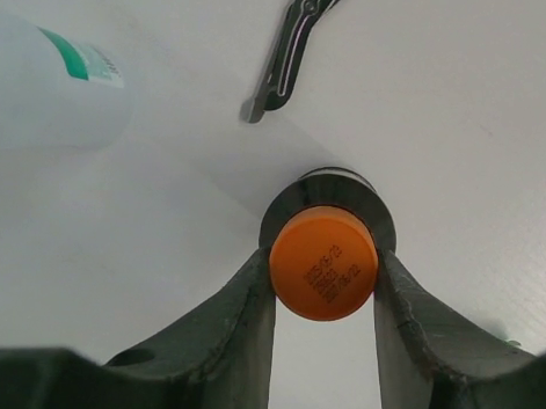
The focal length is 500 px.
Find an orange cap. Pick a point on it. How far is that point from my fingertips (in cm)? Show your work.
Where the fingertips would meet: at (325, 261), depth ≈ 14.9 cm
Orange cap: at (322, 254), depth ≈ 12.9 cm
Ahead = object depth - fingertip depth = 12.9 - 14.9 = -2.0 cm
Right of the fingertips ≈ 0.0 cm
Down from the fingertips ≈ -0.4 cm
Straight-line distance = √(ahead² + right² + down²) = √((-2.0)² + 0.0² + (-0.4)²) = 2.0 cm
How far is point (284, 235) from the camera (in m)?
0.129
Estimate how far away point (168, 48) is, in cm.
22.2
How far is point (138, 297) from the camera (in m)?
0.236
